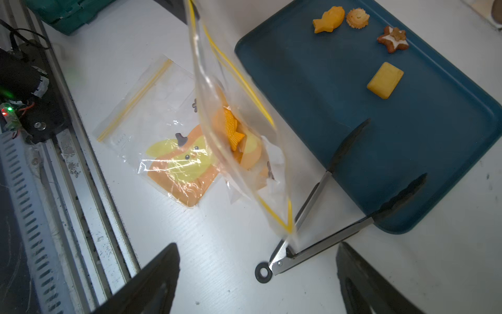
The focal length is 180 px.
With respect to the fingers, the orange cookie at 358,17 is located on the right.
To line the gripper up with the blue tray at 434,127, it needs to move 28 cm right.
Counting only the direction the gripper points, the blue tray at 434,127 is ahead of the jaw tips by 20 cm.
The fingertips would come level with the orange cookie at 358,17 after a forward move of 33 cm.
